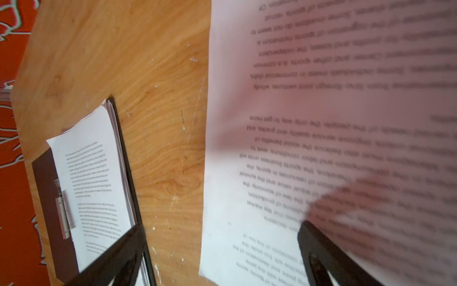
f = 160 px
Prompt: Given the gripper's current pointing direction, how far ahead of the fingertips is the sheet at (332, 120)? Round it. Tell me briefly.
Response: Around 2 cm forward.

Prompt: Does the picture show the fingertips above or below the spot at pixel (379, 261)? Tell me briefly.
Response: The fingertips appear above the spot at pixel (379, 261) in the picture.

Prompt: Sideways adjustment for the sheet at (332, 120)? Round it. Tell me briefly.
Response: Just about 6 cm to the right.

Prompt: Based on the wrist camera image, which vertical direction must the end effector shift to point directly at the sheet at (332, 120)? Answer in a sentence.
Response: Shift up, then it points at the sheet at (332, 120).

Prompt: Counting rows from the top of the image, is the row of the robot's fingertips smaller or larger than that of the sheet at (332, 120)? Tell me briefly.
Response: The row number is larger for the robot's fingertips.

